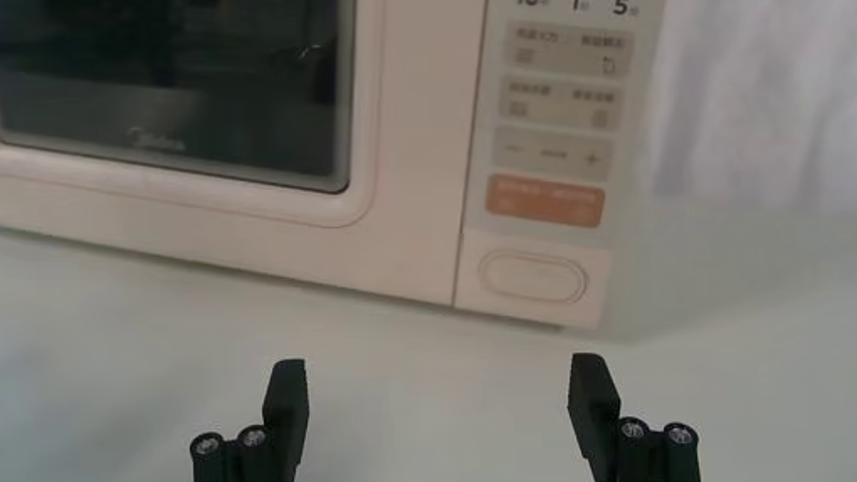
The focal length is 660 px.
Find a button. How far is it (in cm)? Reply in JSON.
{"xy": [511, 274], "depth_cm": 35.4}
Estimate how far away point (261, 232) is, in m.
0.38
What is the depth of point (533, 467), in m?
0.29
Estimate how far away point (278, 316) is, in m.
0.37
